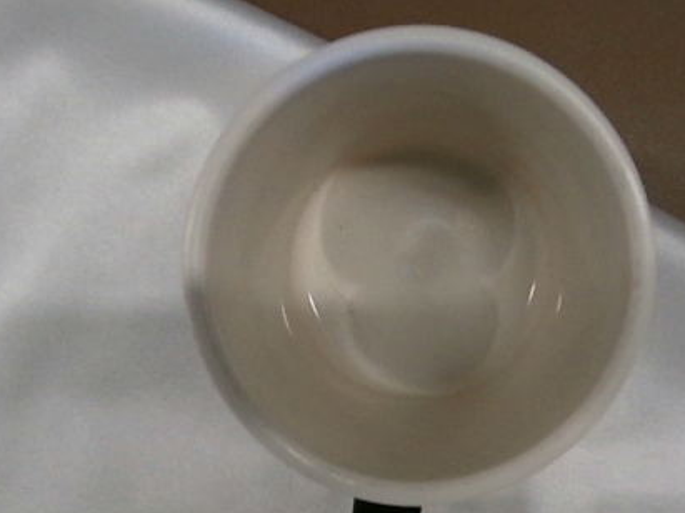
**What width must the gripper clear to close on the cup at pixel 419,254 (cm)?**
approx. 9.4 centimetres

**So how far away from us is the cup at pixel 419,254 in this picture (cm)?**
approx. 20.9 centimetres

